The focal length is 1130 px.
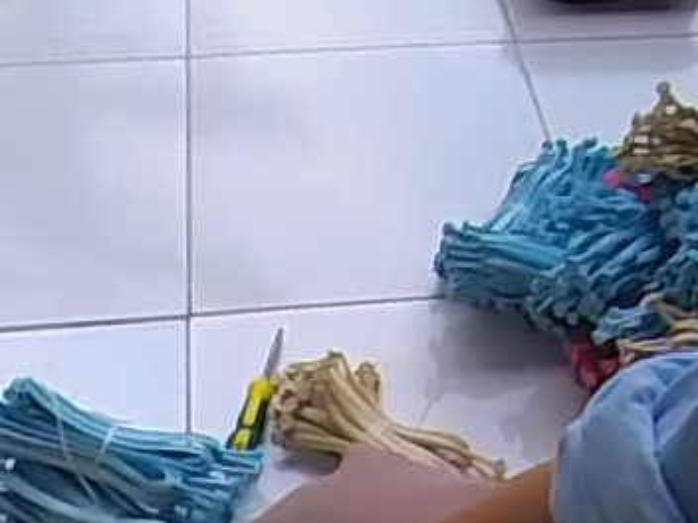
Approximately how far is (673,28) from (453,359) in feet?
1.873

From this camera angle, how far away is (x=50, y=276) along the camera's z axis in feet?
6.697

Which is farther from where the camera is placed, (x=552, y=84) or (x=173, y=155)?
(x=173, y=155)

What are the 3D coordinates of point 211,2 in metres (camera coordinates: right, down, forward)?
(-0.194, -0.364, 1.577)

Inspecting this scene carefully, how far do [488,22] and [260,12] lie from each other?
1.136 feet

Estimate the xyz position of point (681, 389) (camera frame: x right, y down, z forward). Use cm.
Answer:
(10.1, 3.9, 34.1)

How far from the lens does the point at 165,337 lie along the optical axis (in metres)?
2.100

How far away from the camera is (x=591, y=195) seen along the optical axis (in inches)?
39.36

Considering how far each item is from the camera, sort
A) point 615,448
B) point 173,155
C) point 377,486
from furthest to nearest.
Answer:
point 173,155 > point 377,486 > point 615,448

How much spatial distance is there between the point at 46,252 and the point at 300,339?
1070 millimetres

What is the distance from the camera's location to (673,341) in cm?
83.5

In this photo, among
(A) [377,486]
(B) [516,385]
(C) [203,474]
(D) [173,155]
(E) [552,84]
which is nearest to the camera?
(A) [377,486]

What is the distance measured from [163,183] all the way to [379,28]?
19.33 inches

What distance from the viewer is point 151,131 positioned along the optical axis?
6.031 feet

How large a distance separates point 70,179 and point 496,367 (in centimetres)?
107.3

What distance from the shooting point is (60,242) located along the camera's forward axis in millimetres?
1994

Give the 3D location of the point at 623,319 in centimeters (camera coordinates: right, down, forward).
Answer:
(21.0, 4.5, 85.8)

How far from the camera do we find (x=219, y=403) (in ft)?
3.407

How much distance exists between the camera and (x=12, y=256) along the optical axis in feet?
6.481

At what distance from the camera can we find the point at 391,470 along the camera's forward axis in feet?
1.594

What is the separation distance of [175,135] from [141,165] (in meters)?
0.083

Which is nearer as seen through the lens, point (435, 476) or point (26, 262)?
point (435, 476)

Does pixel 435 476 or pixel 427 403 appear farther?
pixel 427 403
